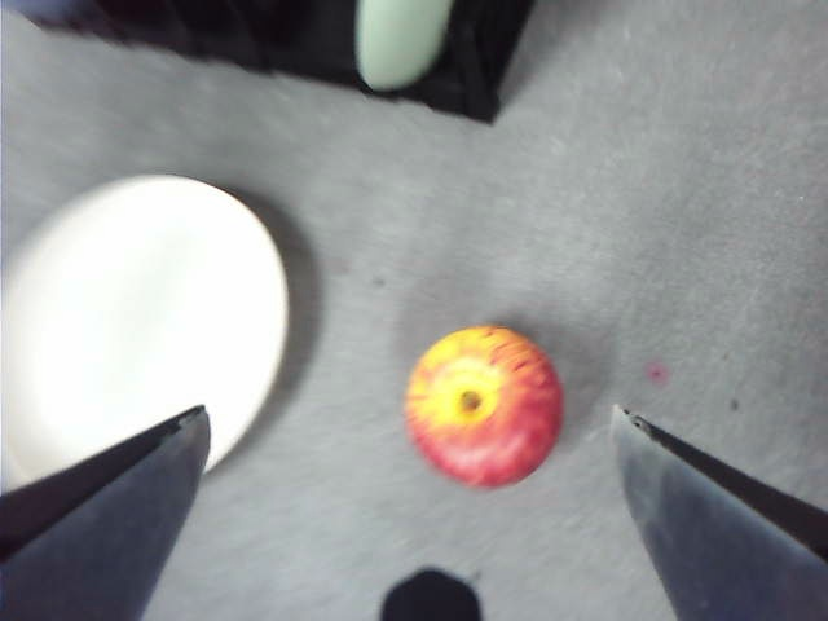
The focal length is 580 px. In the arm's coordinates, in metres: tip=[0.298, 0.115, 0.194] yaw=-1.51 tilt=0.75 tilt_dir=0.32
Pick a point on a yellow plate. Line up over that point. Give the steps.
Yellow plate: at (136, 316)
Going straight down, the gripper lands at: (487, 468)
Error right in the image ≈ -0.228 m
Error up in the image ≈ 0.101 m
Image right, in the arm's axes = (cos(yaw), sin(yaw)) = (cos(-1.51), sin(-1.51)) = (0.061, -0.998)
Image up, in the arm's axes = (-sin(yaw), cos(yaw)) = (0.998, 0.061)
Move = error right × image right + error up × image up = -0.228 × (0.061, -0.998) + 0.101 × (0.998, 0.061) = (0.087, 0.234) m
Target = tip + move = (0.298, 0.115) + (0.087, 0.234) = (0.385, 0.349) m
Distance to move = √(0.087² + 0.234²) = 0.250 m
Already lined up (within 0.02 m)? 0.250 ≥ 0.02, so no
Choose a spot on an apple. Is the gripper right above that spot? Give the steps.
Apple: at (484, 404)
Going straight down, the gripper lands at: (487, 468)
Error right in the image ≈ 0.000 m
Error up in the image ≈ 0.027 m
Image right, in the arm's axes = (cos(yaw), sin(yaw)) = (cos(-1.51), sin(-1.51)) = (0.061, -0.998)
Image up, in the arm's axes = (-sin(yaw), cos(yaw)) = (0.998, 0.061)
Move = error right × image right + error up × image up = 0.000 × (0.061, -0.998) + 0.027 × (0.998, 0.061) = (0.027, 0.002) m
Target = tip + move = (0.298, 0.115) + (0.027, 0.002) = (0.325, 0.117) m
Distance to move = √(0.027² + 0.002²) = 0.027 m
Lined up (within 0.02 m)? 0.027 ≥ 0.02, so no
